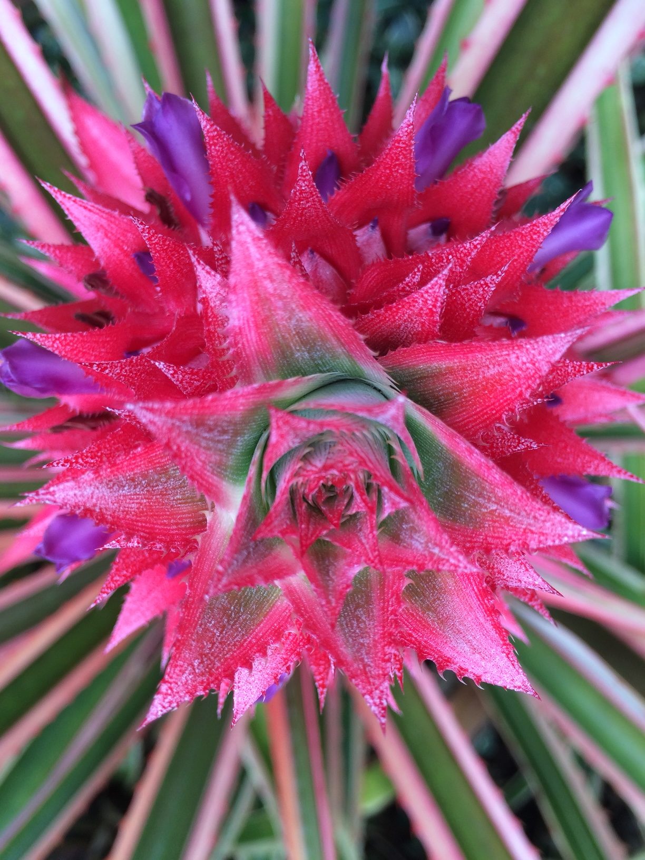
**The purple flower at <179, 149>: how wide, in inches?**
0.3

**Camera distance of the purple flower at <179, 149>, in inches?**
5.2

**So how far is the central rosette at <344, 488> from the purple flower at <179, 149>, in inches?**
2.5

